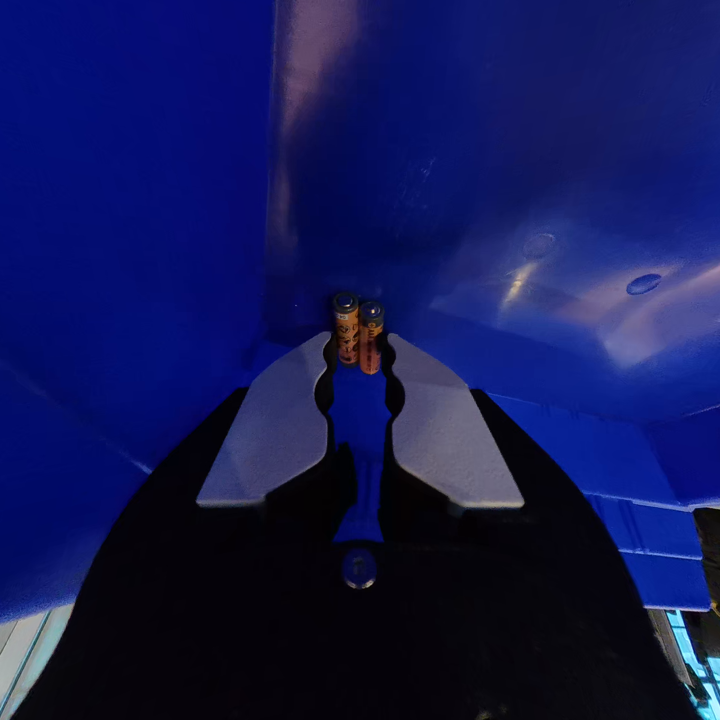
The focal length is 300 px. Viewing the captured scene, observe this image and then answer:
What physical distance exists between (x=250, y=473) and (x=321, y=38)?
0.095m

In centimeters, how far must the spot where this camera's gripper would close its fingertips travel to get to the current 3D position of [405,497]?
8.4

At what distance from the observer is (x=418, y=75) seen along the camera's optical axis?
0.067 m

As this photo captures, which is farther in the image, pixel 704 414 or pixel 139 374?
pixel 704 414

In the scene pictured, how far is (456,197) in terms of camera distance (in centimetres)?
8.9

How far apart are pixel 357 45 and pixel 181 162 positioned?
4.9cm

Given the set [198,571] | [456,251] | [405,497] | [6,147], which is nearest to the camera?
[6,147]

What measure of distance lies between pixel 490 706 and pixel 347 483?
10.5cm

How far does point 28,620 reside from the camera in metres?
3.074

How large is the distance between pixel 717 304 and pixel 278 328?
0.178 metres

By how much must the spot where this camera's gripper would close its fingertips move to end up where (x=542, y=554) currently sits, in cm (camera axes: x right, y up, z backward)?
(3.2, -4.5, 8.9)

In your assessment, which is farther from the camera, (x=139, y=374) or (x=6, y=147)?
(x=139, y=374)

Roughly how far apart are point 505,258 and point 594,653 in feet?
0.330

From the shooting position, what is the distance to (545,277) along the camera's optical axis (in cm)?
11.0

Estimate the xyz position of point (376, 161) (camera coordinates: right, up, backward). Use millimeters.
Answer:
(4, 54, -82)

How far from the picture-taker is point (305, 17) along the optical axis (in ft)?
0.200

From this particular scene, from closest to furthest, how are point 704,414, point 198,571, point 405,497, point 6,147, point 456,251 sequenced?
point 6,147 < point 198,571 < point 405,497 < point 456,251 < point 704,414

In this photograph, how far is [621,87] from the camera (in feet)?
0.218

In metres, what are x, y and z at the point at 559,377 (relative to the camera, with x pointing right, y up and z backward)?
(0.109, -0.009, -0.165)

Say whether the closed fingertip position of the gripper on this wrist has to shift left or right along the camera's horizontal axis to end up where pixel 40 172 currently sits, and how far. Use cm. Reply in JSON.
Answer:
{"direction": "left", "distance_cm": 3.1}

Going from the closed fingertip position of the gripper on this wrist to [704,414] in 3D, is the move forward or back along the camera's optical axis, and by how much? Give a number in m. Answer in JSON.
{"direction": "forward", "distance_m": 0.040}

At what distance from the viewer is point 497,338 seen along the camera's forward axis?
141mm

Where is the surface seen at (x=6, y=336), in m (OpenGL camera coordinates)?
(-0.036, 0.002, -0.030)

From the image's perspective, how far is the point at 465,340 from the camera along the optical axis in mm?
144

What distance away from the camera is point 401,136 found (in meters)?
0.077

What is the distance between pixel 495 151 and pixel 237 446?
0.100 m
